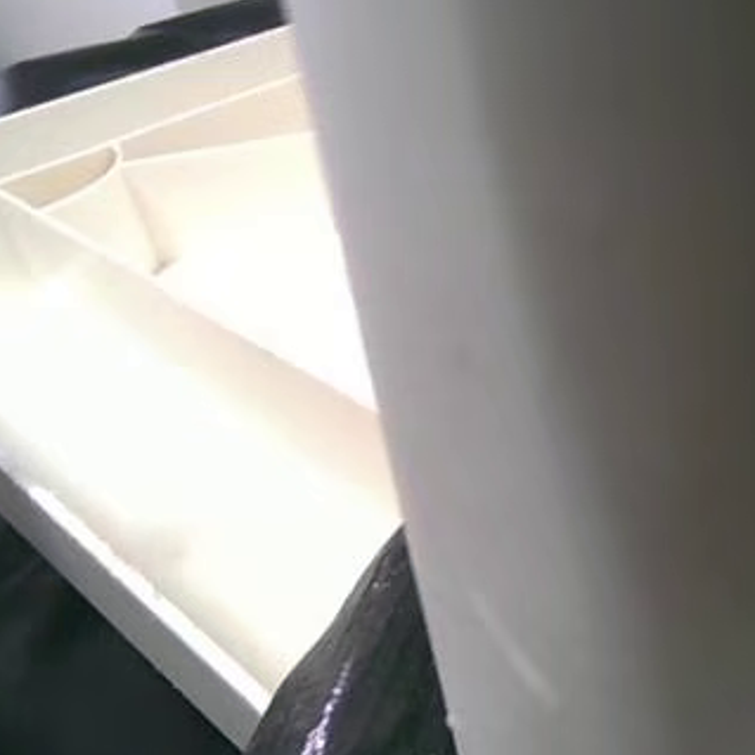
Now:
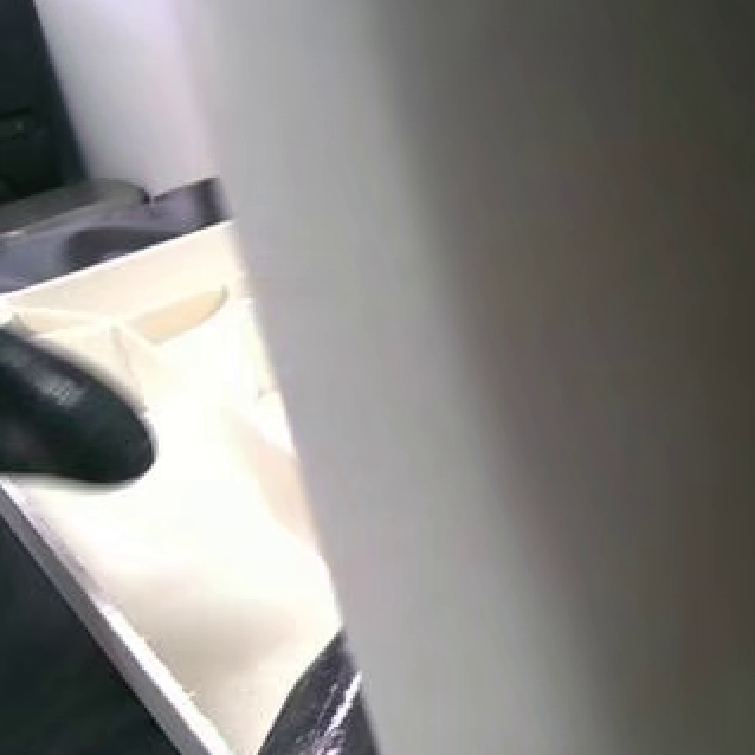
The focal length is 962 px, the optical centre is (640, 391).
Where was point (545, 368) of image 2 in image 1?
out of view
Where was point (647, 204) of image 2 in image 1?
out of view
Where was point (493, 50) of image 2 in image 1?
out of view
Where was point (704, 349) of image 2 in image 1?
out of view
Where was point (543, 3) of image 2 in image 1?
out of view
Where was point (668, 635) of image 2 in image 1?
out of view
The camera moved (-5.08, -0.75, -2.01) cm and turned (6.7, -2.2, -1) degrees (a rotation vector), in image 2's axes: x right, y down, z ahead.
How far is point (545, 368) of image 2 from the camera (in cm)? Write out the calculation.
Same point in image 1: out of view, so can't triangulate
Depth ≈ 4.9 cm
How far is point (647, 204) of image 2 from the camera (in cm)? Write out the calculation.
Same point in image 1: out of view, so can't triangulate
Depth ≈ 4.5 cm
